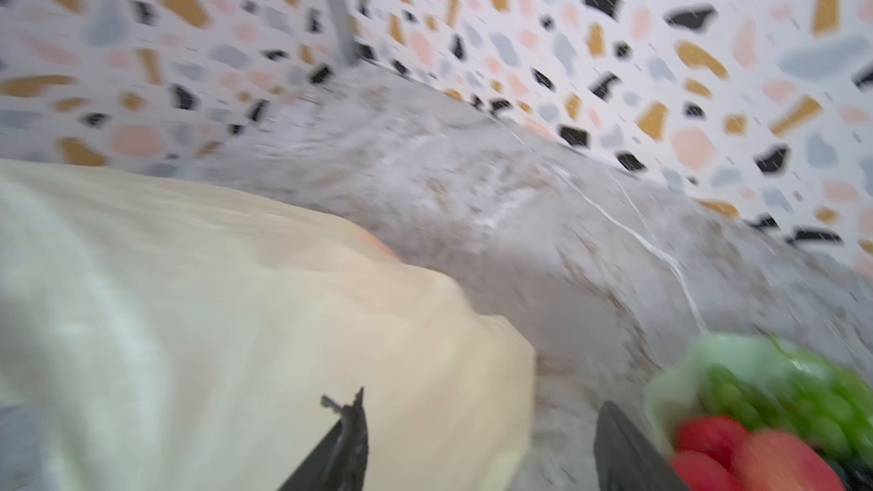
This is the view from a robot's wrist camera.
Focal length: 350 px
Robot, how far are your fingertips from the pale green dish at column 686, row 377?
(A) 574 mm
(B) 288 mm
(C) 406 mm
B
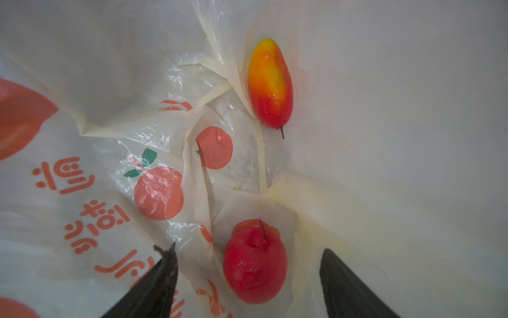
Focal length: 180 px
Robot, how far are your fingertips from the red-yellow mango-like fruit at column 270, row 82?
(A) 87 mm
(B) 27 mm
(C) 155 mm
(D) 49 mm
C
